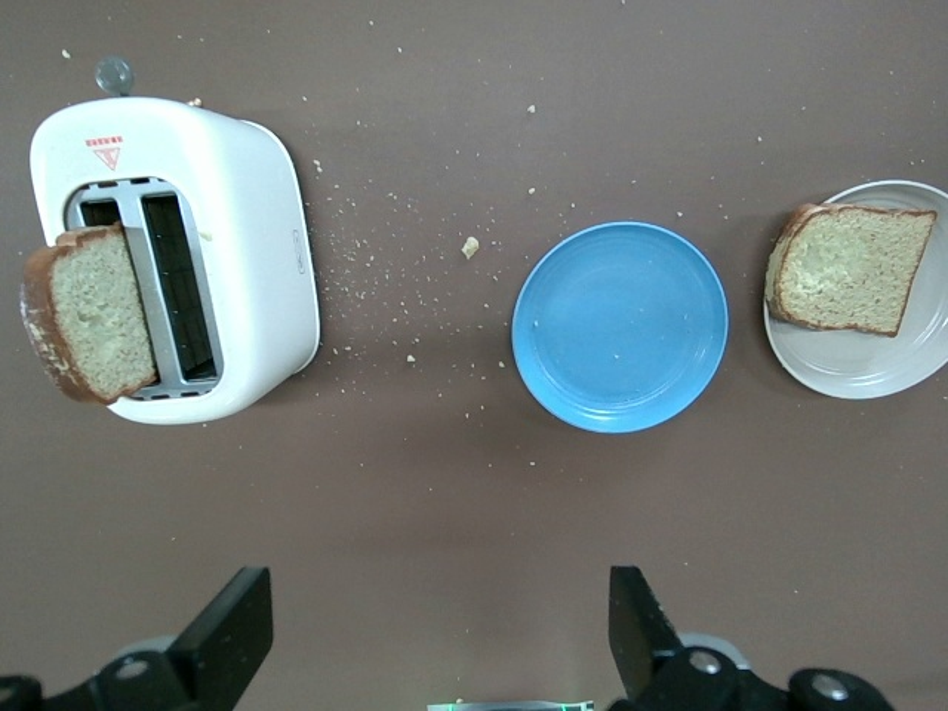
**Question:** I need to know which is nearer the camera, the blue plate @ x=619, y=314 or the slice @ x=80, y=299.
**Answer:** The slice.

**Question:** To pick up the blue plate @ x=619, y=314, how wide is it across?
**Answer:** 0.196 meters.

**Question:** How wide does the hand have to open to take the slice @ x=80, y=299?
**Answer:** 0.075 meters.

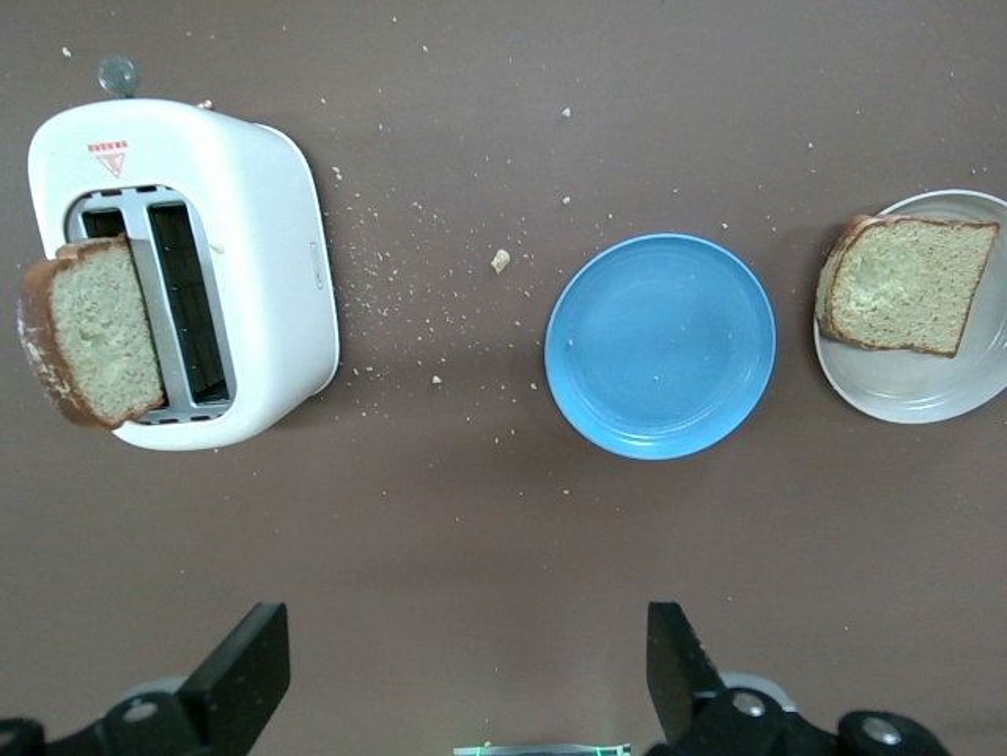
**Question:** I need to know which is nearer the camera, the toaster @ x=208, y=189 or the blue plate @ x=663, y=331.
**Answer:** The toaster.

